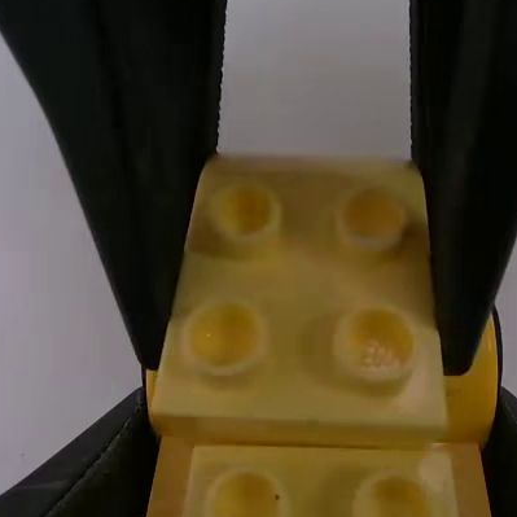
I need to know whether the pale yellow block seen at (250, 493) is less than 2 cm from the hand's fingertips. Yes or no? no
